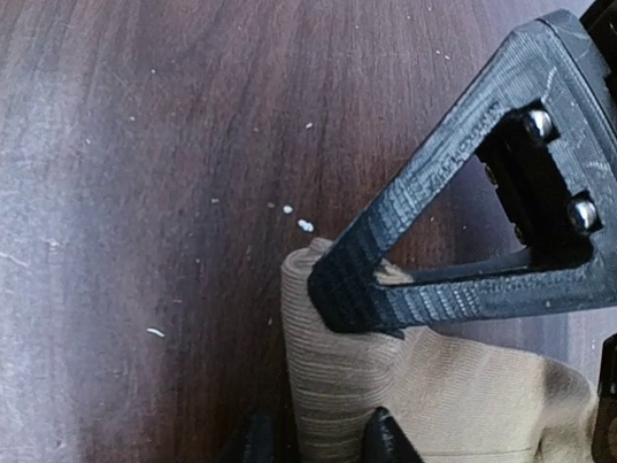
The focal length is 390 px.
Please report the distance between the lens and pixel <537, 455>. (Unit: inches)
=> 5.2
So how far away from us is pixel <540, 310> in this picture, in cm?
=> 7.1
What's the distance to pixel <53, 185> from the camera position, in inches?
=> 3.3
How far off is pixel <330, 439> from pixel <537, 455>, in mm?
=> 114
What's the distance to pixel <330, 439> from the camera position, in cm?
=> 9.0
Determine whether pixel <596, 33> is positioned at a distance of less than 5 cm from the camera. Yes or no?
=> No.
